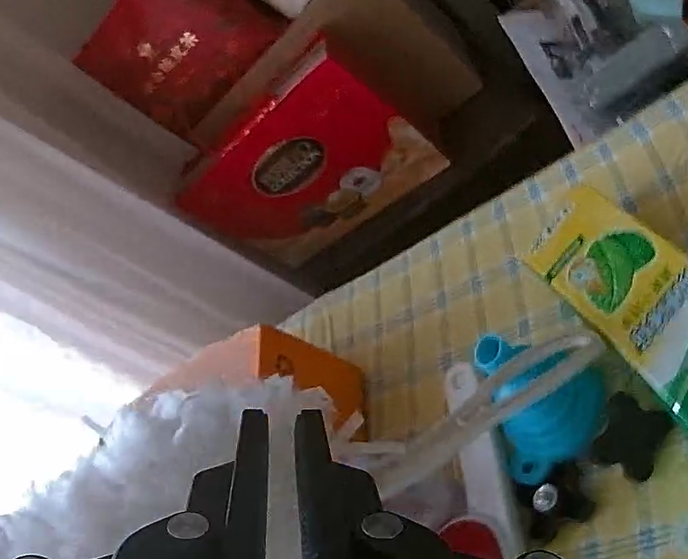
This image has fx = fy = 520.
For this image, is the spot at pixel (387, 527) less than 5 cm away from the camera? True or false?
False
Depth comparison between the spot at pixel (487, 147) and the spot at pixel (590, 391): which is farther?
The spot at pixel (487, 147)
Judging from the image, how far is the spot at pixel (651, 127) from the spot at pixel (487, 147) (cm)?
Around 38.6 cm
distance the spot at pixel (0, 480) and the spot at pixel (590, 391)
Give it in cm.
Around 58.9 cm
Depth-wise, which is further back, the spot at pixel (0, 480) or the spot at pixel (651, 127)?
The spot at pixel (0, 480)
